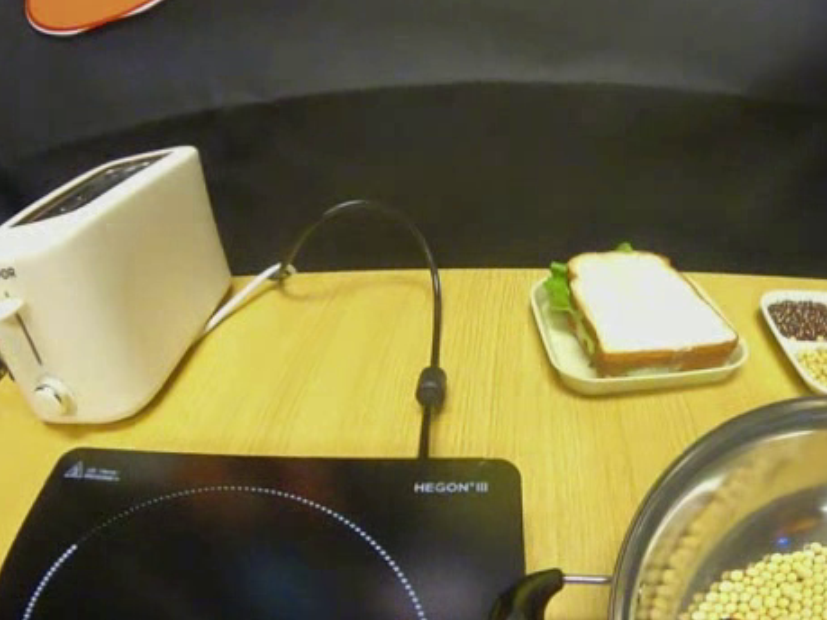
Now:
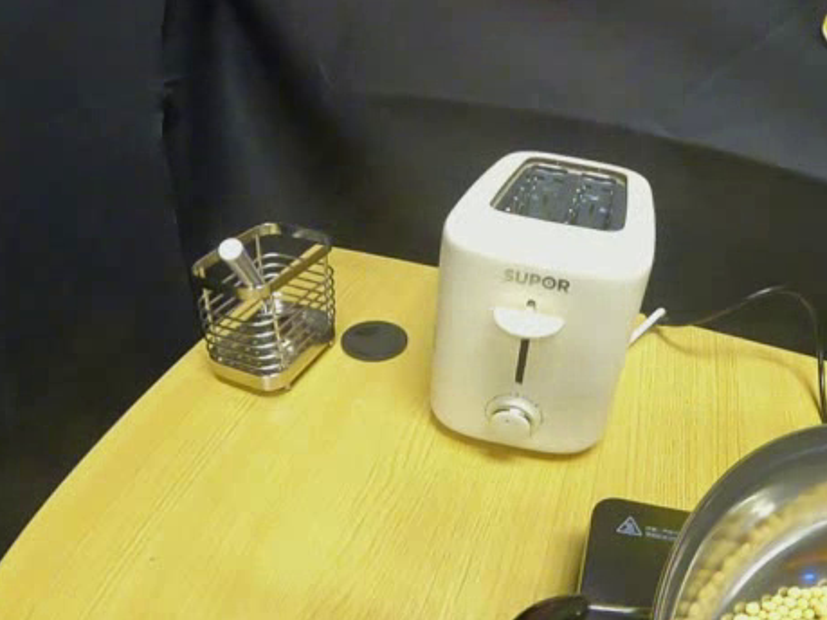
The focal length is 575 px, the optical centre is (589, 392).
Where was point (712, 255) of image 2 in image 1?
[340, 198]
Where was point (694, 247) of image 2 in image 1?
[320, 196]
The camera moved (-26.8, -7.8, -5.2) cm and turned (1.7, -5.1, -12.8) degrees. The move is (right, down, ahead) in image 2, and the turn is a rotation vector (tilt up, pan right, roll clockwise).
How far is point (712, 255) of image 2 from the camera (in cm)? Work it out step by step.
In image 1: (340, 198)
Lens distortion: too large to triangulate
Depth ≈ 56.2 cm
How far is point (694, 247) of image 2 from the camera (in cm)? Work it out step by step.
In image 1: (320, 196)
Lens distortion: too large to triangulate
Depth ≈ 55.8 cm
